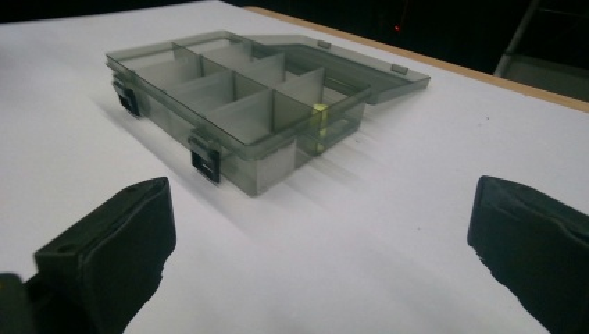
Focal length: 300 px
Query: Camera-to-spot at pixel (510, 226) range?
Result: 0.073 m
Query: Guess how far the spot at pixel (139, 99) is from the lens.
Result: 0.249 m
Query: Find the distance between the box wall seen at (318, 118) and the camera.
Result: 0.200 m
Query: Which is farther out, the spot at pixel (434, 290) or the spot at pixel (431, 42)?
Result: The spot at pixel (431, 42)
